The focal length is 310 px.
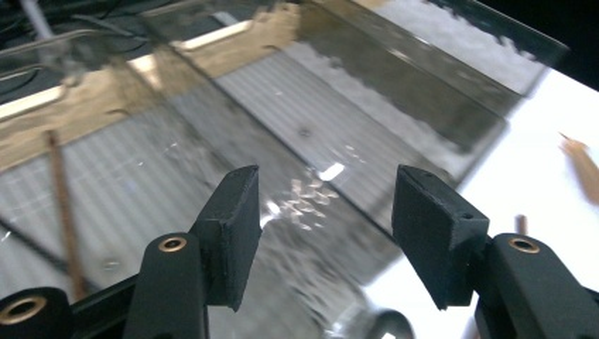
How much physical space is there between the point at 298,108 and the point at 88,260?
0.713ft

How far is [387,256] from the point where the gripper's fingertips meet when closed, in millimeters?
78

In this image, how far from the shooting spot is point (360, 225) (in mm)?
168

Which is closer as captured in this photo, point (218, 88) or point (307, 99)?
point (218, 88)

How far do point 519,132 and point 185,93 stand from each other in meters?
0.363

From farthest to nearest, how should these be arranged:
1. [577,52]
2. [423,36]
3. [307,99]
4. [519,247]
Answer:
[577,52], [423,36], [307,99], [519,247]

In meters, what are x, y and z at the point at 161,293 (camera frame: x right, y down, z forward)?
(-0.024, 0.022, 0.054)

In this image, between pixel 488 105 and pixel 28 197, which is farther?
pixel 488 105

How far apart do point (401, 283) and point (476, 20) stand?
33.5 cm

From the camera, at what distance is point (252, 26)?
32.8cm

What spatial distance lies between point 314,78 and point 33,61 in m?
0.243

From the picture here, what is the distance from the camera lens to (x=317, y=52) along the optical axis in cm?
34.0

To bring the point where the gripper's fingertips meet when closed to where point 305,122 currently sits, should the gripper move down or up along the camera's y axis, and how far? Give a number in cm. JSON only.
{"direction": "up", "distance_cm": 5.3}

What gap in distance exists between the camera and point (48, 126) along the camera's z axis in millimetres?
234

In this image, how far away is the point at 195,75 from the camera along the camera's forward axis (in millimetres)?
215

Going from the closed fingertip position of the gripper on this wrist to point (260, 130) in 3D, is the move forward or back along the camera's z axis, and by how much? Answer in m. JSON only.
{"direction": "forward", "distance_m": 0.078}

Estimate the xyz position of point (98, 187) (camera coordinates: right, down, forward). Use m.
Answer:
(-0.149, 0.014, 0.227)

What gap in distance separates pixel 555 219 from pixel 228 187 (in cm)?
32.8

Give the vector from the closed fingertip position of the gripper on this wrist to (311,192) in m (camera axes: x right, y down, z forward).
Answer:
(-0.003, 0.008, 0.075)

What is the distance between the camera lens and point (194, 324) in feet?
0.156

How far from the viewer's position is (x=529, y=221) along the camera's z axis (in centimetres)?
27.6

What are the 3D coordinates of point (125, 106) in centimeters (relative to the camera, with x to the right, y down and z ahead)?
(-14.8, -5.3, 25.9)

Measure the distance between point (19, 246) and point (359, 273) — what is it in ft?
0.725

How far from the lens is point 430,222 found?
0.080 metres

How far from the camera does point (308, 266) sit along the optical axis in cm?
16.3

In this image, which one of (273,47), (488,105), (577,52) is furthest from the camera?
(577,52)

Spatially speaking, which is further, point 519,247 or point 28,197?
point 28,197
